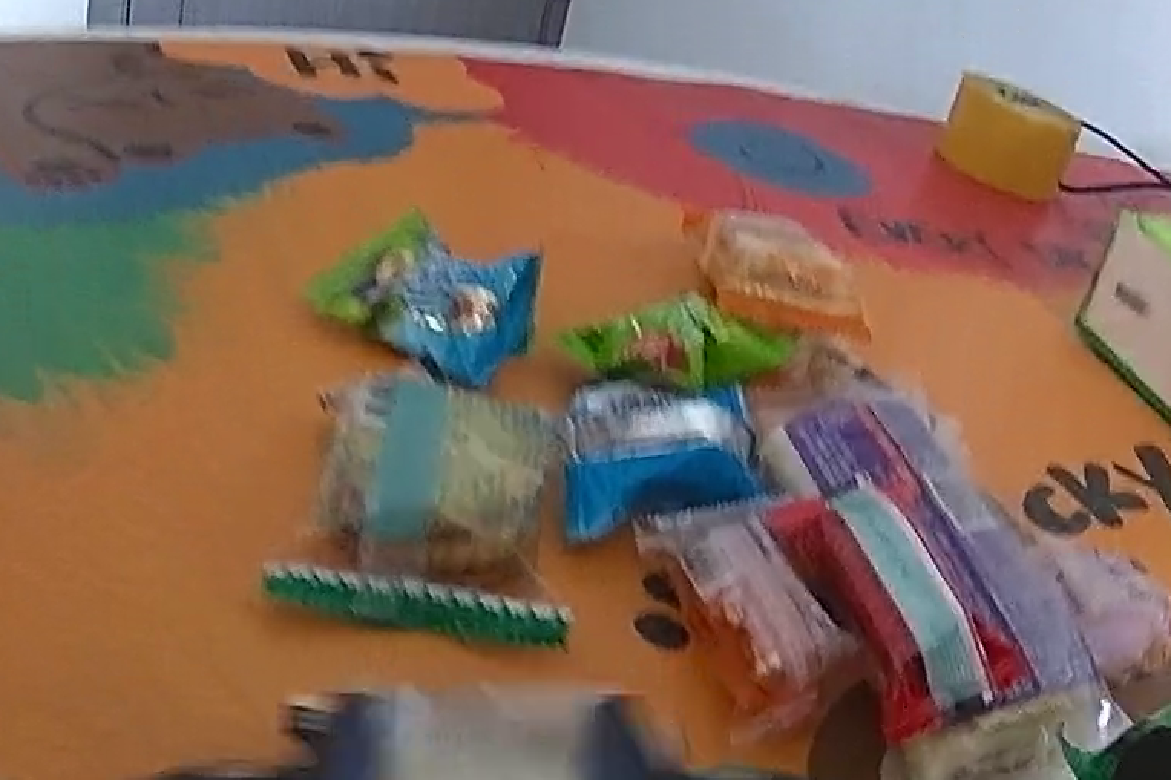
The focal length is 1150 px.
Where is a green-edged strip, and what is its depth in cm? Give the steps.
Position in the image: (416, 610)
Opposite edges: (263, 583), (569, 629)
Span in pixels = √((569 − 263)² + (629 − 583)²) = 309 px
True span ≈ 6.4 cm
Depth = focal length × true span / span in pixels = 1150 × 6.4 / 309 = 23.8 cm
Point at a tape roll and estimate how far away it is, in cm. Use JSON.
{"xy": [1006, 135], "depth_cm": 58.2}
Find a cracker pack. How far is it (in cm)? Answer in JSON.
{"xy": [431, 477], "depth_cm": 24.6}
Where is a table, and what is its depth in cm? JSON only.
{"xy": [71, 530], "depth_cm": 24.2}
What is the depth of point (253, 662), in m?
0.224
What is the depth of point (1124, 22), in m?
0.909
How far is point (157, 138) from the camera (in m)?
0.418
